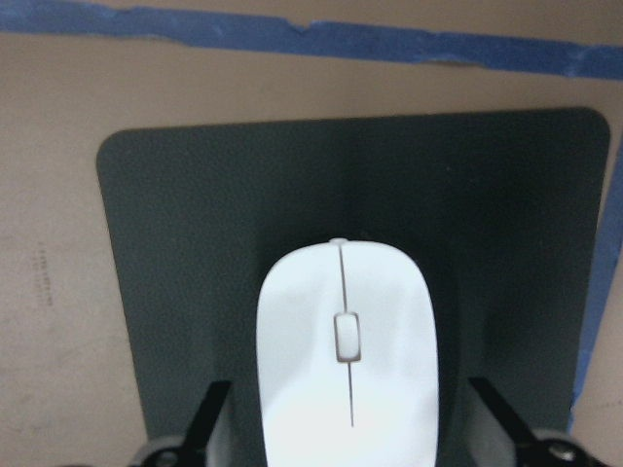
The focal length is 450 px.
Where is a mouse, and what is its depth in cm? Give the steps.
Location: (347, 338)
Edges: (256, 352), (436, 352)
Apparent span = 436 − 256 = 180 px
Physical span ≈ 5.7 cm
Distance = focal length × physical span ÷ apparent span = 450 × 5.7 ÷ 180 = 14.2 cm
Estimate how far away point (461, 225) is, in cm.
15.1
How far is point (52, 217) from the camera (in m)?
0.144
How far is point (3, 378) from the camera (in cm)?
16.0
